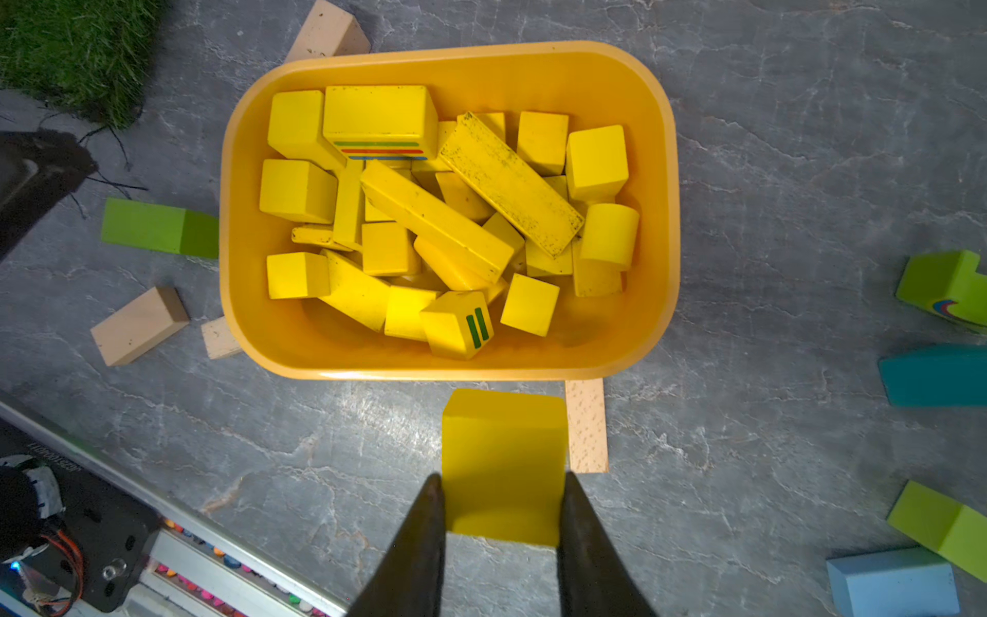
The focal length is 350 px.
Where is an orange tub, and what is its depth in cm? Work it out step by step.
Position in the image: (584, 80)
Opposite edges: (220, 217), (678, 208)
Size in the image = √((678 − 220)² + (217 − 208)²) = 458 px
Actual size ≈ 24.6 cm
Depth = focal length × actual size / size in the image = 350 × 24.6 / 458 = 18.8 cm
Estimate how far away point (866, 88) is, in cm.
23.3
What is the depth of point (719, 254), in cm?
23.6
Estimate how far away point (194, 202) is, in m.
0.266
